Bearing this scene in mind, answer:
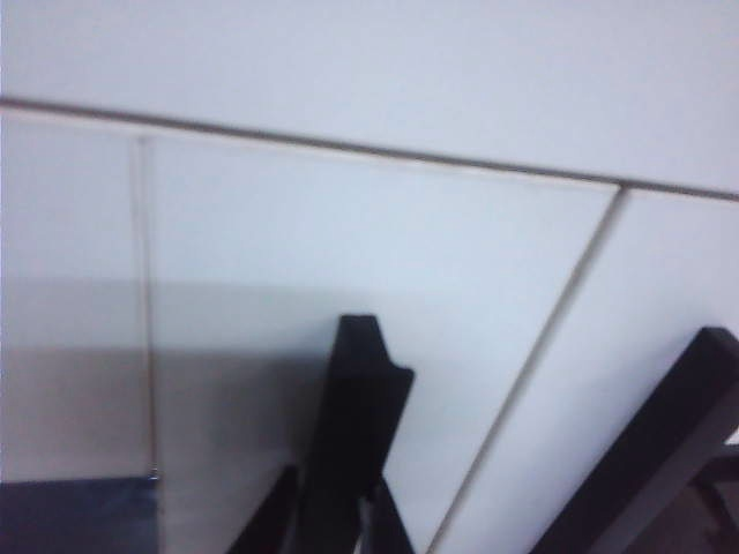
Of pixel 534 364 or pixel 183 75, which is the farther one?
pixel 534 364

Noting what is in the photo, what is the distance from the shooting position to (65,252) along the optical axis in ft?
0.232

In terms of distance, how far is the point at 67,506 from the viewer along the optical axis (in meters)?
0.101

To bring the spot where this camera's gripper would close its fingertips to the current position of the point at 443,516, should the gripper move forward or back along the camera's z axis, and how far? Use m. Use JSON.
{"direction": "forward", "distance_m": 0.037}

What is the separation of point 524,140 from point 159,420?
0.075 metres

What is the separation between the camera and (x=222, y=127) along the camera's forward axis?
0.065 m

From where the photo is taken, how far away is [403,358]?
0.311ft

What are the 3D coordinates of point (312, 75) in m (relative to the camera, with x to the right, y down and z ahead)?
(-0.008, -0.024, 0.063)

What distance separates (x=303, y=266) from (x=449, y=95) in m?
0.032

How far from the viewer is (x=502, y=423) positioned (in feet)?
0.371

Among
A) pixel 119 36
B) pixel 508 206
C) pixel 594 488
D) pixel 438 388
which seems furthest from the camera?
pixel 594 488

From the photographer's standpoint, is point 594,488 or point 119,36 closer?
point 119,36

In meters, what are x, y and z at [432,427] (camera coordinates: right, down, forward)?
(0.011, 0.031, 0.109)

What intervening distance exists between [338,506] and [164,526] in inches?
1.79

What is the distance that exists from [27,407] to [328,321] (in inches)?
2.00

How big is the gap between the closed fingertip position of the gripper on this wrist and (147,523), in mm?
43

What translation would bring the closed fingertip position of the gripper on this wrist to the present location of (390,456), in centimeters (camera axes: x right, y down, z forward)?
(1.2, 0.1, 1.8)

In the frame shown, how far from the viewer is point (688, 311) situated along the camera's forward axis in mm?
102

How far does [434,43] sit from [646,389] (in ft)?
0.292

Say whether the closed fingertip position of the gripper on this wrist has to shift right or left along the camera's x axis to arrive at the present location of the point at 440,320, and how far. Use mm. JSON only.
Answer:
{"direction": "right", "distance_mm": 20}

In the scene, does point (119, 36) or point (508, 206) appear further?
point (508, 206)

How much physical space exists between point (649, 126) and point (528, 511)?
0.102 m

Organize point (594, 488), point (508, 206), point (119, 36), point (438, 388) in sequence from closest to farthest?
point (119, 36), point (508, 206), point (438, 388), point (594, 488)

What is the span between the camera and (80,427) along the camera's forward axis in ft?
0.294

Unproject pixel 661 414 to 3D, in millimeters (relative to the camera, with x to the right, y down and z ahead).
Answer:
(59, 29, 110)

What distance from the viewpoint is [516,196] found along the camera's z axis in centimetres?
7.9

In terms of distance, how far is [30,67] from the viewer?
0.057m
